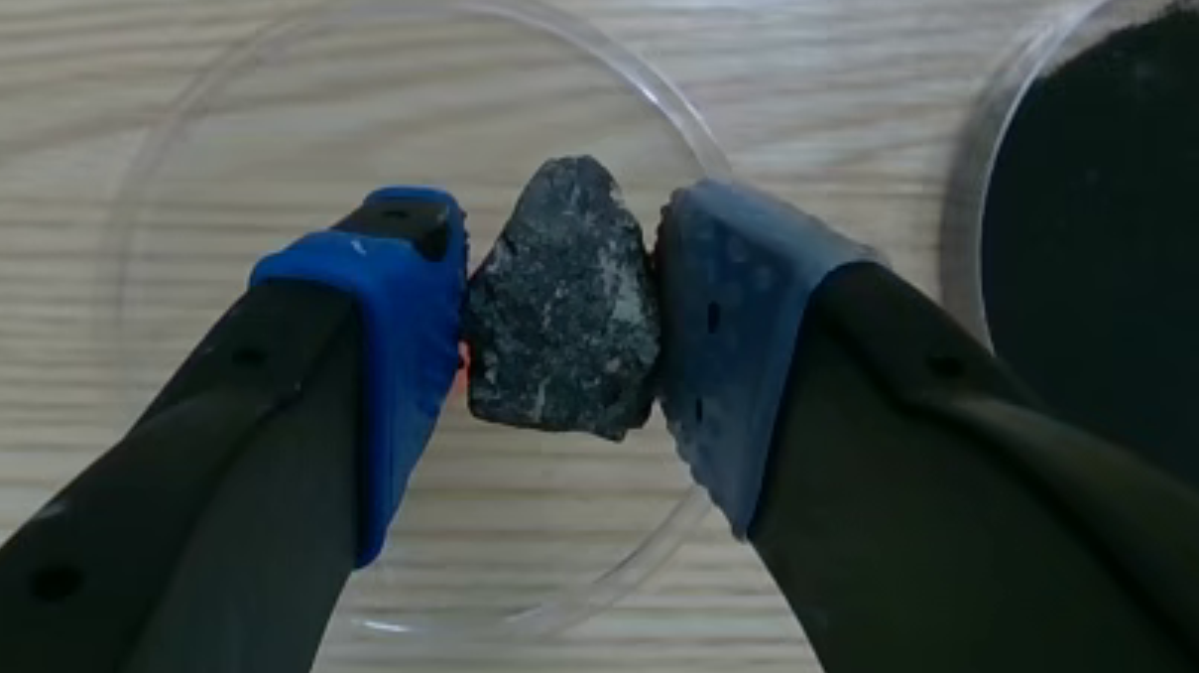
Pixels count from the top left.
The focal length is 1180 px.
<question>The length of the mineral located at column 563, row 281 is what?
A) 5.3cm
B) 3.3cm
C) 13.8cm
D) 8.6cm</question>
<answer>B) 3.3cm</answer>
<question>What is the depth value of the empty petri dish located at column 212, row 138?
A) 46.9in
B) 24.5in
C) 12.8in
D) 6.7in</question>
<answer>D) 6.7in</answer>
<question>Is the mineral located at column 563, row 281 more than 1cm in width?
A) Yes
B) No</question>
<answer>A) Yes</answer>
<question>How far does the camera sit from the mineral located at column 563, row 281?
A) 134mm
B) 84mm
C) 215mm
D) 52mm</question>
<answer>A) 134mm</answer>
